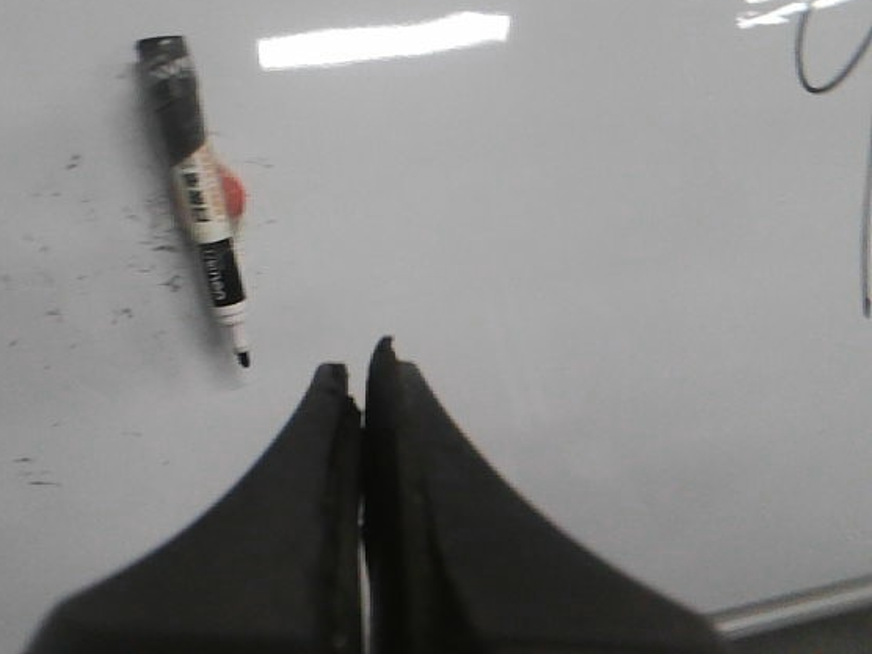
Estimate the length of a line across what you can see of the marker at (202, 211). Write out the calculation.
True size ≈ 13.6 cm
Edges: (159, 37), (240, 362)
Size in pixels = sqrt((240 - 159)^2 + (362 - 37)^2) = 335 px
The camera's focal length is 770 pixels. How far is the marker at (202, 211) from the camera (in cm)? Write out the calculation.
Distance from the camera = focal length * true size / size in pixels = 770 * 13.6 / 335 = 31.3 cm
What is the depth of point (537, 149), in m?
0.356
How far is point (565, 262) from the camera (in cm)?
37.1
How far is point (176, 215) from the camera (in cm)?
33.1
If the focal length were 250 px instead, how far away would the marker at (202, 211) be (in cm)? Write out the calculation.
Distance from the camera = focal length * true size / size in pixels = 250 * 13.6 / 335 = 10.1 cm
